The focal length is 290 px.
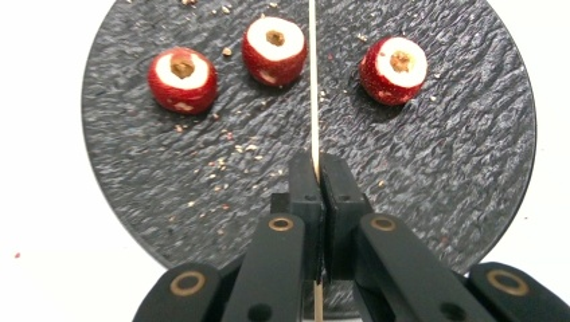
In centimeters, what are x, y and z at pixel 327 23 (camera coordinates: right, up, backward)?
(2.3, 7.7, -16.2)

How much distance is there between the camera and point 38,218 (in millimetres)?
129

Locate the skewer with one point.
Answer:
(312, 86)

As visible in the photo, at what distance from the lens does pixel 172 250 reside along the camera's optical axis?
0.11m

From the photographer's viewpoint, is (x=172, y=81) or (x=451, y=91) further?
(x=451, y=91)

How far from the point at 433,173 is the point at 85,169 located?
0.16 metres

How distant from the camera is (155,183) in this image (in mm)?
119

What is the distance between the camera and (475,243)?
0.380 feet

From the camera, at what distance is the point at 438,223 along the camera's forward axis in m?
0.12

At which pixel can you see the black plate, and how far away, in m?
[135,167], 0.120 m

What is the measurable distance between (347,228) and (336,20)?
5.13 inches

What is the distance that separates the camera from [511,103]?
0.457ft

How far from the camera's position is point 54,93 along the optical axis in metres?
0.15

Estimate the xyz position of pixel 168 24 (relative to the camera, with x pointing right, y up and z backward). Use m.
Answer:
(-0.059, 0.069, -0.147)

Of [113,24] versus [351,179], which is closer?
[351,179]

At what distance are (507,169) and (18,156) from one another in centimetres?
22.5

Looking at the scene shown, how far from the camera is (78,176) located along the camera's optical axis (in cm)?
13.6

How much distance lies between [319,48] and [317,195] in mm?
104

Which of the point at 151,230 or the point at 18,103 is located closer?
the point at 151,230
